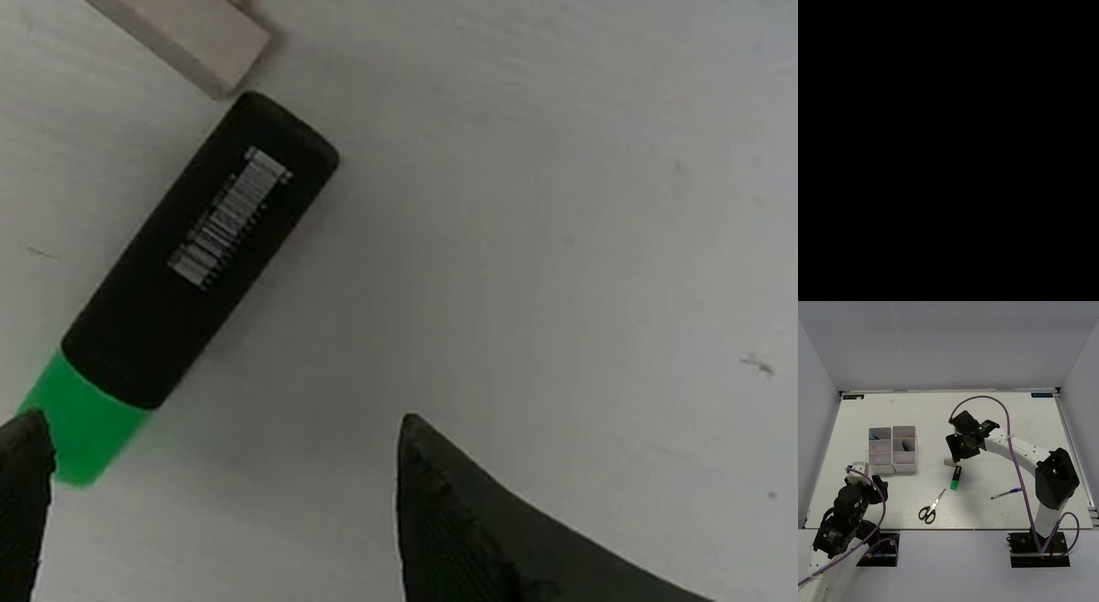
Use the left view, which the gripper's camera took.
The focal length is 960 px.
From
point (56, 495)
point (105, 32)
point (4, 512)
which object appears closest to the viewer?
point (4, 512)

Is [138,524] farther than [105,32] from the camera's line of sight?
Yes

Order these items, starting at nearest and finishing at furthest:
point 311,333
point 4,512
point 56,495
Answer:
point 4,512, point 311,333, point 56,495

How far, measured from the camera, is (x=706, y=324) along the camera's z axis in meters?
0.216

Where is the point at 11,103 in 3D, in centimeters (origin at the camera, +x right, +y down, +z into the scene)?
(-8.2, -4.2, 19.5)

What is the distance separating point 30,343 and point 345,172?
0.089 metres

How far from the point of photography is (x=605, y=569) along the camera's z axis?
92 mm

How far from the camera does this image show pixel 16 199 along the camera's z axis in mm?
205

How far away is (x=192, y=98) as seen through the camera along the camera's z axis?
0.637 feet

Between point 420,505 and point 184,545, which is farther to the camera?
point 184,545

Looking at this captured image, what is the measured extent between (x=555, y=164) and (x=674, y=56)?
0.029 meters

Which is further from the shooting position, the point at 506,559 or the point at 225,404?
the point at 225,404

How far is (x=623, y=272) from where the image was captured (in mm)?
211

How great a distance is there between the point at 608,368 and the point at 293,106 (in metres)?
0.092

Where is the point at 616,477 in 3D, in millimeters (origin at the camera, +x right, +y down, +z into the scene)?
(51, 43, 238)

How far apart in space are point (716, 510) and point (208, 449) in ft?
0.408

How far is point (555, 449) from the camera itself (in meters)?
0.234

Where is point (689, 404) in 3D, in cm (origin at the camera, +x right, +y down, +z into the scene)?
(6.5, 2.4, 22.7)

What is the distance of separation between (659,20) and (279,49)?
0.071m

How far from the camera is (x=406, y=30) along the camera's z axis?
7.36 inches

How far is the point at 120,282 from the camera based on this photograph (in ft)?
0.657

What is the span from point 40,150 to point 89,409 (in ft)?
0.196

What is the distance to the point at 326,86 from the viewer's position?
19.3cm
